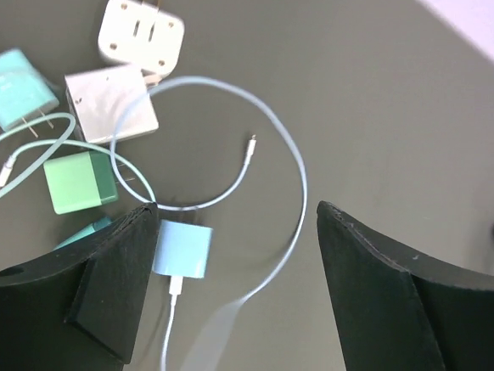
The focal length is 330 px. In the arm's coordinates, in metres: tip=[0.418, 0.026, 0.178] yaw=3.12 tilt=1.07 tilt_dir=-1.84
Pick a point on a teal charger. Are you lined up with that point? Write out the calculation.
Teal charger: at (6, 84)
Where the gripper would land if it went straight down: (165, 213)
Error right in the picture ≈ -0.119 m
Error up in the picture ≈ 0.087 m
Picture right, in the arm's axes = (cos(yaw), sin(yaw)) = (cos(3.12), sin(3.12)) = (-1.000, 0.022)
Picture up, in the arm's axes = (-sin(yaw), cos(yaw)) = (-0.022, -1.000)
Move = error right × picture right + error up × picture up = -0.119 × (-1.000, 0.022) + 0.087 × (-0.022, -1.000) = (0.117, -0.090) m
New position = tip + move = (0.418, 0.026) + (0.117, -0.090) = (0.535, -0.064) m
Length of the move = √(0.117² + (-0.090)²) = 0.148 m
Lined up (within 0.02 m)? 0.148 ≥ 0.02, so no
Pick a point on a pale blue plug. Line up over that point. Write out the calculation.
Pale blue plug: at (182, 252)
Where the gripper would land if it went straight down: (165, 213)
Error right in the picture ≈ 0.011 m
Error up in the picture ≈ -0.032 m
Picture right, in the arm's axes = (cos(yaw), sin(yaw)) = (cos(3.12), sin(3.12)) = (-1.000, 0.022)
Picture up, in the arm's axes = (-sin(yaw), cos(yaw)) = (-0.022, -1.000)
Move = error right × picture right + error up × picture up = 0.011 × (-1.000, 0.022) + (-0.032) × (-0.022, -1.000) = (-0.010, 0.032) m
New position = tip + move = (0.418, 0.026) + (-0.010, 0.032) = (0.408, 0.058) m
Length of the move = √((-0.010)² + 0.032²) = 0.034 m
Lined up before moving (within 0.02 m)? 0.034 ≥ 0.02, so no
